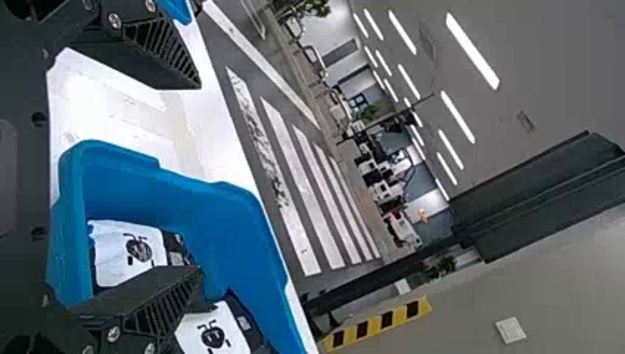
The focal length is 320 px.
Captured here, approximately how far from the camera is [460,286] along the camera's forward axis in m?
2.059

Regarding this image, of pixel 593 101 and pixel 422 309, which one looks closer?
pixel 422 309

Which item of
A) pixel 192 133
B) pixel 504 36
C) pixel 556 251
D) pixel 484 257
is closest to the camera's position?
pixel 192 133

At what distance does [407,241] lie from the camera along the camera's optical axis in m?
8.999

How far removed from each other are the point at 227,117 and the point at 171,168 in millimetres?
277

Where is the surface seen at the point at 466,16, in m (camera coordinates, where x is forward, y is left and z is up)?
(4.007, -1.879, 2.002)

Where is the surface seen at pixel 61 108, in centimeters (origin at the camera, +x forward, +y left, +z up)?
(30.3, 24.5, 6.4)

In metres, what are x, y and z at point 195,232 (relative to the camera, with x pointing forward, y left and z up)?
(0.375, 0.143, -0.067)

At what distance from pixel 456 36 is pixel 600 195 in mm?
3788

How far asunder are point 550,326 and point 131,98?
237.8cm

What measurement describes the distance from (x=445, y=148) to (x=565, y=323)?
658.6 centimetres

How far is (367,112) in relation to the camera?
7963 mm

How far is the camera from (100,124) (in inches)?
13.36

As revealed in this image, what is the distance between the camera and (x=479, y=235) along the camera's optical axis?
4.706 ft

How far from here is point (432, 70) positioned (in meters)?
6.193

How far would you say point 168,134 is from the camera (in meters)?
0.441

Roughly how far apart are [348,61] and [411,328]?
7.078m

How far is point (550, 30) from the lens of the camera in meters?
2.742

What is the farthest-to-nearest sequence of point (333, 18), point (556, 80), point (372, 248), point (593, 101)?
point (333, 18) > point (372, 248) > point (556, 80) > point (593, 101)

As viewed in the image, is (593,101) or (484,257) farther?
(593,101)

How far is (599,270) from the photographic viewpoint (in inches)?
72.24

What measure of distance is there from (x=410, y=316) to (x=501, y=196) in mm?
1087

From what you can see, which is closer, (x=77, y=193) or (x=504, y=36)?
(x=77, y=193)
